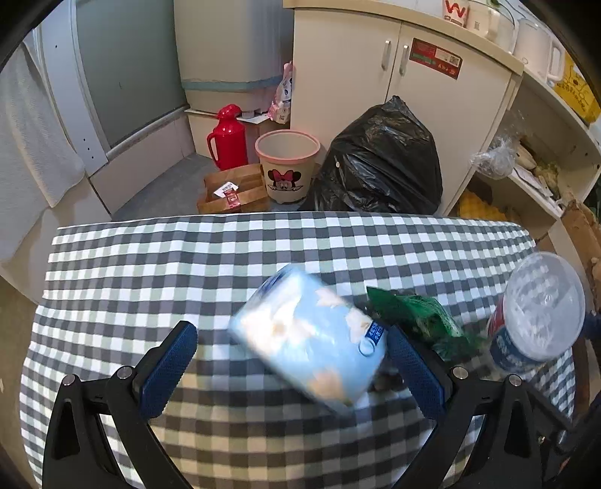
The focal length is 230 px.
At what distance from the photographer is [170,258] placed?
154 millimetres

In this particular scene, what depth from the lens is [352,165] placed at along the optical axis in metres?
0.614

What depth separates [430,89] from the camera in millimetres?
439

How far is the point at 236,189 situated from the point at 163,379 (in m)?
0.581

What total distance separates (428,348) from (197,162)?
4.143 feet

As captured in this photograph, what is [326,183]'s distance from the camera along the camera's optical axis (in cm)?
68.7

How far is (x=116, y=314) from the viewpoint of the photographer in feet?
0.424

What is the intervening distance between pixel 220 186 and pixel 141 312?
0.544m

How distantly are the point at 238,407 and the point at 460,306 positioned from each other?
0.566ft

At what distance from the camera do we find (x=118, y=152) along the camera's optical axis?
744 mm

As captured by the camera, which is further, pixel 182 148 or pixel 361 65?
pixel 182 148

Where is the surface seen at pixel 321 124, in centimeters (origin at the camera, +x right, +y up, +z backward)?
(10.9, 49.3, -74.8)

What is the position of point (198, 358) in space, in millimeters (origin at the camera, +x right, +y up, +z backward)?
(-55, -60, -121)

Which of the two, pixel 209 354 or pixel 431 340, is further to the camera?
pixel 209 354

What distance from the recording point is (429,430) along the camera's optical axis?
0.310 feet

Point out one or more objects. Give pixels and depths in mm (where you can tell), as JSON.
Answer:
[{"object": "black trash bag", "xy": [379, 162], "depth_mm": 585}, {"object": "cream cabinet", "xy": [406, 72]}, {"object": "red thermos", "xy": [225, 139], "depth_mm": 728}]

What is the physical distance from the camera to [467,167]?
1.748 ft

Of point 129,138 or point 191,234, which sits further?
point 129,138
